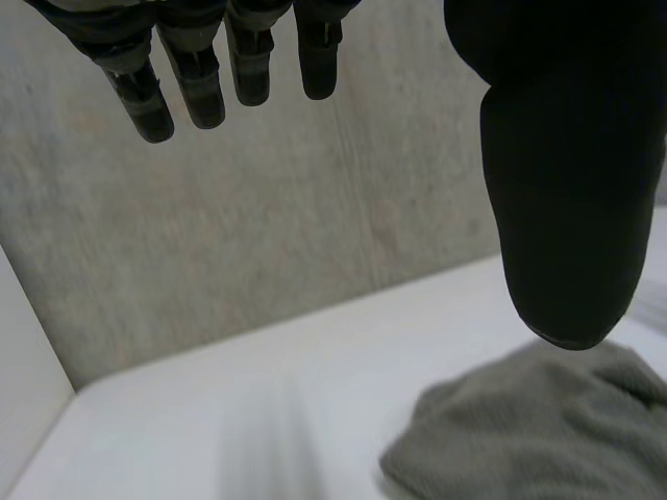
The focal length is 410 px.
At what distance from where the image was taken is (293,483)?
0.427 metres

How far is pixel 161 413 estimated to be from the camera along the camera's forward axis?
0.564m

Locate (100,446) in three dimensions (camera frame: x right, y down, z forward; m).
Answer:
(-0.302, 0.249, 0.523)

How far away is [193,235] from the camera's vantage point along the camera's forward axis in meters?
0.678

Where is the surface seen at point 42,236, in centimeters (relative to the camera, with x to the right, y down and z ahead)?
(-44.9, -2.5, 62.3)

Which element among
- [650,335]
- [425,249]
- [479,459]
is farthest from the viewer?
[425,249]

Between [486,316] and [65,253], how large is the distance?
26.23 inches

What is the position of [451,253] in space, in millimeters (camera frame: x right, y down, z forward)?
(228, 0, 794)

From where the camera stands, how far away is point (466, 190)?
0.769m

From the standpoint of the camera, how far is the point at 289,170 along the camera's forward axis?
68.8 cm

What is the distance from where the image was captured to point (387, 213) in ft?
2.444

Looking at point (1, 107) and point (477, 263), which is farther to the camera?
point (477, 263)

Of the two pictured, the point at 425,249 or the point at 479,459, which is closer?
the point at 479,459

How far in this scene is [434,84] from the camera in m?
0.707

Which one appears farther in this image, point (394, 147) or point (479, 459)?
point (394, 147)

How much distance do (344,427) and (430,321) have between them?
0.237m

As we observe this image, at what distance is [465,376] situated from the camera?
51.6 cm

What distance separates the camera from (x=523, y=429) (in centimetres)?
39.3

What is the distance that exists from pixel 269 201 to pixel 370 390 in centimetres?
34.8

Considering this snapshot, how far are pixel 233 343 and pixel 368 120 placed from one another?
449mm

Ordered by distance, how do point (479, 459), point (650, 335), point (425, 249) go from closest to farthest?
point (479, 459) → point (650, 335) → point (425, 249)

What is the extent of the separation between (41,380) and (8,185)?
0.293 metres

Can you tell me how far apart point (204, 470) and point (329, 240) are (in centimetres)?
40.9
